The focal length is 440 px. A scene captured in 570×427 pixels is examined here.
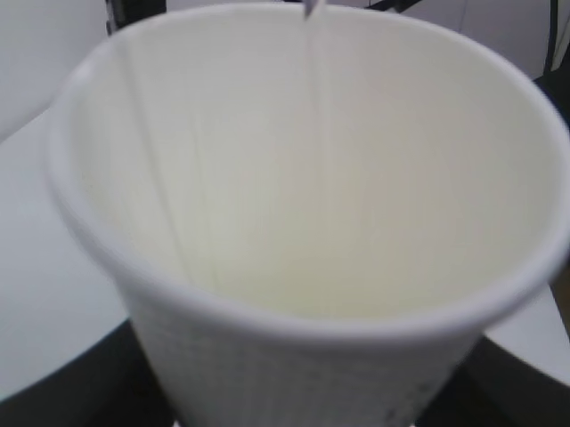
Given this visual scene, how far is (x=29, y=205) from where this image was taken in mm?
451

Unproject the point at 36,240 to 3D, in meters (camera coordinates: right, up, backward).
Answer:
(-0.230, -0.039, -0.409)

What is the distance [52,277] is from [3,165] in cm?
20.8

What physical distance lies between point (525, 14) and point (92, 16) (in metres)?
0.88

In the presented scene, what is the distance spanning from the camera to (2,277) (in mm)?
372

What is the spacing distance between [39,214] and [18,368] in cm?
17.7

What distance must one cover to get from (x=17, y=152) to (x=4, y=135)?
4.7 centimetres

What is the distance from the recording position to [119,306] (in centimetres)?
35.2

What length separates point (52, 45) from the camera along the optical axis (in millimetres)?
599

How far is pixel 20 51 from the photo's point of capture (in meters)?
0.55

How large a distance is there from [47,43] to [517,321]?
0.63m

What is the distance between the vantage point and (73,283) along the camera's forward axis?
36.9 centimetres

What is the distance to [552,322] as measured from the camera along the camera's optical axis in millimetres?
337

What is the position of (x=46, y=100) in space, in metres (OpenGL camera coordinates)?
(-0.327, 0.136, -0.607)

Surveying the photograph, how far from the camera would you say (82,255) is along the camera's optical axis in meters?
0.40

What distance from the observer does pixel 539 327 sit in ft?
1.09

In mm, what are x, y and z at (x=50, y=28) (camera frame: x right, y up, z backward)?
(-312, 227, -588)

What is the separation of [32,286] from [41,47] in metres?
0.36
